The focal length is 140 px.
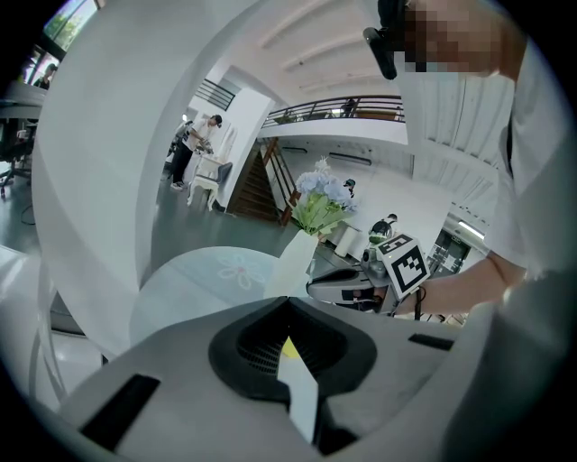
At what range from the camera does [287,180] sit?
3528 mm

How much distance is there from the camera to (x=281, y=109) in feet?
12.795

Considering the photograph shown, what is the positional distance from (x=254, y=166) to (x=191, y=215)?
2.483m

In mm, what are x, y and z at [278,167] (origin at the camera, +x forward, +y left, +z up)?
(3800, 304, 1871)

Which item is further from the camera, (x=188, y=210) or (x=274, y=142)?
(x=274, y=142)

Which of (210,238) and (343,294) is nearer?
(343,294)

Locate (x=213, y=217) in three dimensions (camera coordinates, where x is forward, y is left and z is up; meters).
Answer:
(1.808, 1.079, 0.184)

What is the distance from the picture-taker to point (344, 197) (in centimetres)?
26.5

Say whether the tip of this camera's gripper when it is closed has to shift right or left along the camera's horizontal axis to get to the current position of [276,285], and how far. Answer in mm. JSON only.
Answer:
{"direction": "left", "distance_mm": 37}

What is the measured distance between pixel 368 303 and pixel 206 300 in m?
0.331

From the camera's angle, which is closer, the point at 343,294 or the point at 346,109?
the point at 343,294

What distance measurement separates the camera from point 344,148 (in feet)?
10.283

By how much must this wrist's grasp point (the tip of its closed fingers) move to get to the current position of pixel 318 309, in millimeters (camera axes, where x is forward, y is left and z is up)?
(-26, -12, 0)

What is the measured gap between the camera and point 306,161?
3.959m

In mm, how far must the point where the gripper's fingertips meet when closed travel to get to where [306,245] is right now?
184

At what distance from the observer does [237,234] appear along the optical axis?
1723 millimetres

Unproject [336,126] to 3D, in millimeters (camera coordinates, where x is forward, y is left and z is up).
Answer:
(2434, -1041, 2246)

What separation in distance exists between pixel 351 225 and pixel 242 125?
125.34 inches

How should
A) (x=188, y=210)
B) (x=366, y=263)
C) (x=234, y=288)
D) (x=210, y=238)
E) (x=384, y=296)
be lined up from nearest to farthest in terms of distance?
1. (x=384, y=296)
2. (x=366, y=263)
3. (x=234, y=288)
4. (x=210, y=238)
5. (x=188, y=210)

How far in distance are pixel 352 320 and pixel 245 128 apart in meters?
2.779

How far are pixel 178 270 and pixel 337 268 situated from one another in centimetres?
38.2

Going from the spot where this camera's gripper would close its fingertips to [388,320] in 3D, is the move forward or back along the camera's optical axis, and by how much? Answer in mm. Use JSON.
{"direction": "back", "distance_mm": 53}

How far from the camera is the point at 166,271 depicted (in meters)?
0.262

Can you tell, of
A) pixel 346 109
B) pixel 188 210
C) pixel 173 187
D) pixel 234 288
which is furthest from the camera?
pixel 346 109

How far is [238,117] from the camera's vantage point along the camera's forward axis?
2370 mm

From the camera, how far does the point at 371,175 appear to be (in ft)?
9.554

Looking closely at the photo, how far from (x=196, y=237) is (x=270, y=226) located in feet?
5.350
